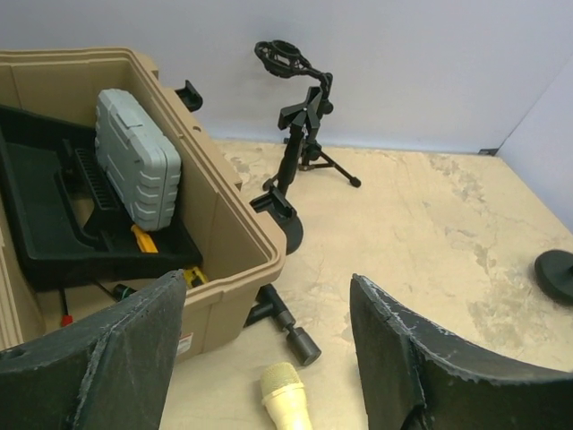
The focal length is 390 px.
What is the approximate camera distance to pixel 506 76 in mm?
856

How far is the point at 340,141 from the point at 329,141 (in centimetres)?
3.0

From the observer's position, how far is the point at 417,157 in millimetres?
901

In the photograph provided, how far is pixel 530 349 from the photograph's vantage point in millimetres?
575

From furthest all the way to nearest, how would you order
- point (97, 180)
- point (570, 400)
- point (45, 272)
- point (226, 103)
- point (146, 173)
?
1. point (226, 103)
2. point (97, 180)
3. point (146, 173)
4. point (45, 272)
5. point (570, 400)

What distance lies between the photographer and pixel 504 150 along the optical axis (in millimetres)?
1017

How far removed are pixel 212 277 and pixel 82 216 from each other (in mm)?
194

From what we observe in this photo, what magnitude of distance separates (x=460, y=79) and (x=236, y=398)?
0.78 m

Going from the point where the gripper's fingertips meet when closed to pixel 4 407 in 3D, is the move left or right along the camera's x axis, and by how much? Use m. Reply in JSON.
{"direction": "left", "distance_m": 0.031}

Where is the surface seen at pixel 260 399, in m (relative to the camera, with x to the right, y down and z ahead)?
(-0.029, 0.211, 0.435)

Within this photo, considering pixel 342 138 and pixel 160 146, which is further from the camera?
pixel 342 138

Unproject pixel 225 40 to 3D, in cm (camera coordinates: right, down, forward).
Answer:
(-10.5, -29.9, 66.1)

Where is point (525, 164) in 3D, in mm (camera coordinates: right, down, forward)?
(605, -127, 960)

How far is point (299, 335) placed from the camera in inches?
18.68

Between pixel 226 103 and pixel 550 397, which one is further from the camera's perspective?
pixel 226 103

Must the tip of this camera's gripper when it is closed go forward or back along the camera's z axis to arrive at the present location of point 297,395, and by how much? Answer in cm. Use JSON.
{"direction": "forward", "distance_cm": 25.6}

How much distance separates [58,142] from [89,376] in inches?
22.90

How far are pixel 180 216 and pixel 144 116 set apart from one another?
0.462ft

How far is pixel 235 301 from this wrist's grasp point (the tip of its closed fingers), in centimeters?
25.2

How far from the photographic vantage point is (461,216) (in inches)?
30.51

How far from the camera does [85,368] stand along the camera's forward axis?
0.07 meters

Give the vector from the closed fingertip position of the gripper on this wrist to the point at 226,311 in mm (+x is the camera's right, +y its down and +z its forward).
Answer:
(-54, 73, 246)

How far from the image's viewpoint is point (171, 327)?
0.418 feet

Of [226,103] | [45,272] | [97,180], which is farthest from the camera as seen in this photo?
[226,103]

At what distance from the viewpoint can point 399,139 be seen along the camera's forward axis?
921mm

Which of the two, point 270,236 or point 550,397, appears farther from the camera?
point 270,236

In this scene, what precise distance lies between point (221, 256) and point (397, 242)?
0.35 metres
